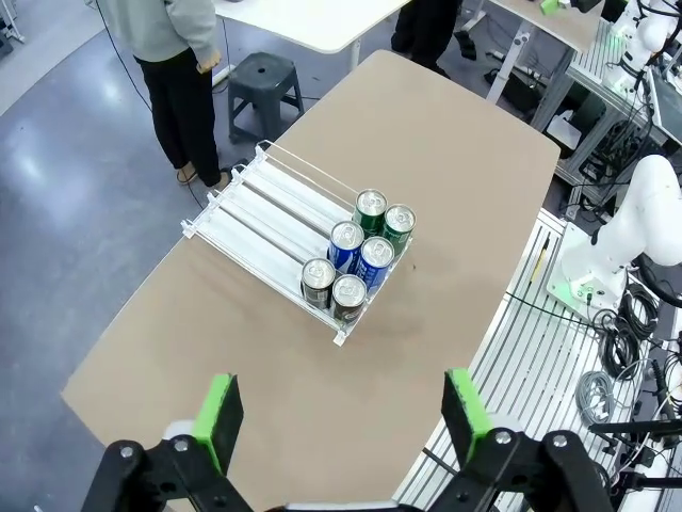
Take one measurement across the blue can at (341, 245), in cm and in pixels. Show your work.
Actual span ≈ 4.7 cm
Edges: (329, 243), (360, 250)
Span in the image = √((360 − 329)² + (250 − 243)²) = 32 px
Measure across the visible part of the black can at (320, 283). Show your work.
Actual span ≈ 4.5 cm
Edges: (302, 280), (331, 285)
Span in the image = √((331 − 302)² + (285 − 280)²) = 29 px
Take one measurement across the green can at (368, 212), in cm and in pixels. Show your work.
Actual span ≈ 4.8 cm
Edges: (355, 210), (384, 216)
Span in the image = √((384 − 355)² + (216 − 210)²) = 30 px
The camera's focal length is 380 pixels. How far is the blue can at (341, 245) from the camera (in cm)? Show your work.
Distance = focal length × actual span ÷ span in the image = 380 × 4.7 ÷ 32 = 55.8 cm
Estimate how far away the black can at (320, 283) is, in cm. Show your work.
Distance = focal length × actual span ÷ span in the image = 380 × 4.5 ÷ 29 = 59.0 cm
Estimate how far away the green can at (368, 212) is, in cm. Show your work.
Distance = focal length × actual span ÷ span in the image = 380 × 4.8 ÷ 30 = 60.8 cm
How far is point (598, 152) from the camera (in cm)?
174.1
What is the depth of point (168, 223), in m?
1.719
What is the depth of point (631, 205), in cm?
65.4
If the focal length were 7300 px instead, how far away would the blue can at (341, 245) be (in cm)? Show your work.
Distance = focal length × actual span ÷ span in the image = 7300 × 4.7 ÷ 32 = 1072.2 cm
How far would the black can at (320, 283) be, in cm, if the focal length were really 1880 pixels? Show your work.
Distance = focal length × actual span ÷ span in the image = 1880 × 4.5 ÷ 29 = 291.7 cm
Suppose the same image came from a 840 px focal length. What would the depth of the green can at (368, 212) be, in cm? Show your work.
Distance = focal length × actual span ÷ span in the image = 840 × 4.8 ÷ 30 = 134.4 cm
